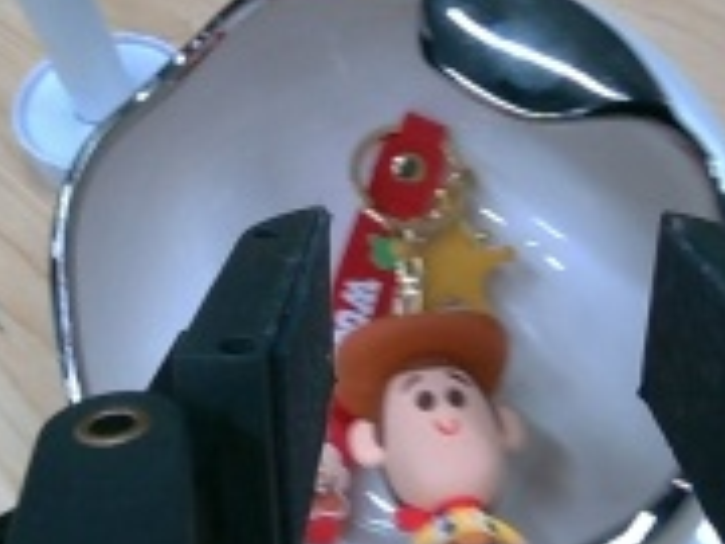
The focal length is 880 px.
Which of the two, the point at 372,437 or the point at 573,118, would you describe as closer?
the point at 573,118

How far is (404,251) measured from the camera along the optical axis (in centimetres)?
21.3

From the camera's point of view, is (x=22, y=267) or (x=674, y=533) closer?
(x=674, y=533)

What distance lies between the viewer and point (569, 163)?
20.2 centimetres

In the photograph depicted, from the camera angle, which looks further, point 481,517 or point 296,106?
point 296,106

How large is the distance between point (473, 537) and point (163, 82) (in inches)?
4.28

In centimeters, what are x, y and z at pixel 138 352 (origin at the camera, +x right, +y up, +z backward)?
(-4.6, -1.7, -18.6)

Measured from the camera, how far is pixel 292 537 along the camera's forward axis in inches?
3.18

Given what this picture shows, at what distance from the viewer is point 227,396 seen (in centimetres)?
7.5

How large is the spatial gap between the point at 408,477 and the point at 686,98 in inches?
3.40

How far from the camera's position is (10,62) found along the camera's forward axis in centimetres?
31.9

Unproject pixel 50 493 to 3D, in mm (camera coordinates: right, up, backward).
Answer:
(-22, -15, -63)

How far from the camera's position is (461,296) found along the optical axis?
0.685 feet

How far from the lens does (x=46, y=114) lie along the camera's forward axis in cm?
28.7

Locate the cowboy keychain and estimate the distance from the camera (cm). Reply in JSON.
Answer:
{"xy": [437, 425], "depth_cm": 17.1}

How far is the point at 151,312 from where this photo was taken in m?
0.19

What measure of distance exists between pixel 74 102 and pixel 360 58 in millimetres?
120

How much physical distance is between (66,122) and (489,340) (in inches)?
6.55
